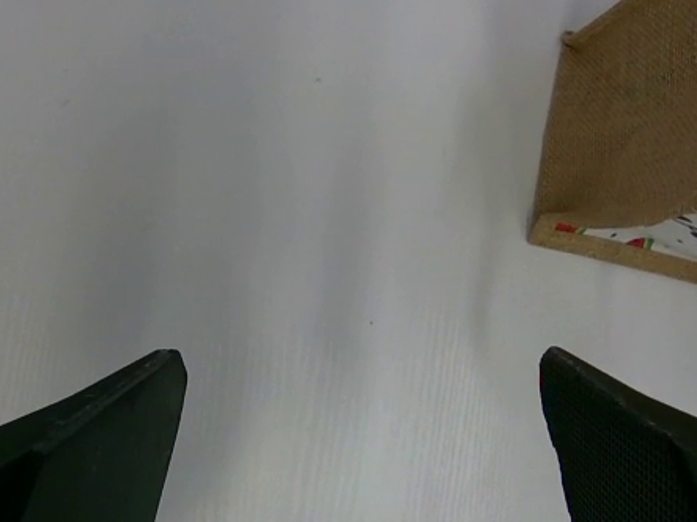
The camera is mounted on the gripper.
(1) what is distance of the surface at x=683, y=235 to the camera
I need it in centimetres.
Solution: Approximately 32.7 cm
(2) please estimate depth for the surface at x=73, y=417
I need it in centimetres.
Solution: Approximately 10.0 cm
(3) Range to the surface at x=43, y=27 in centimetres?
Solution: Approximately 32.9 cm
(4) What is the distance between the camera and the surface at x=299, y=227 in centimetres?
Solution: Approximately 34.9 cm
(5) Please report the distance between the lens and the surface at x=0, y=87. I need it in centimetres.
Solution: Approximately 32.3 cm
(6) distance camera the surface at x=373, y=51
I need it in centimetres.
Solution: Approximately 36.7 cm
(7) how far the surface at x=73, y=417 from the surface at x=43, y=27
I need it in centimetres.
Solution: Approximately 29.7 cm
